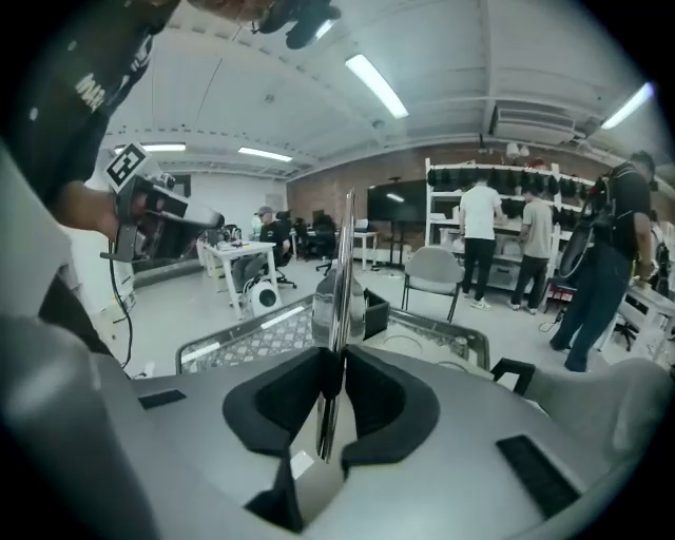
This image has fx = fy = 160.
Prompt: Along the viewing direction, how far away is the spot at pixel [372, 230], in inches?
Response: 138.9 inches or so.

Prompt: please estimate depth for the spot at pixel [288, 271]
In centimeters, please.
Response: Roughly 336.3 centimeters.

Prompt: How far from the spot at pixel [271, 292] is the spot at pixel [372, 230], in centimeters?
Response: About 269.3 centimeters, straight-line.

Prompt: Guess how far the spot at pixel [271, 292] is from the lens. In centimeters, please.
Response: Close to 162.0 centimeters.

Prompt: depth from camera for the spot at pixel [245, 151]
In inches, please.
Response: Looks like 98.6 inches.

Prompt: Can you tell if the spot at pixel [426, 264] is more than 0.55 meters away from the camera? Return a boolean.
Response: True

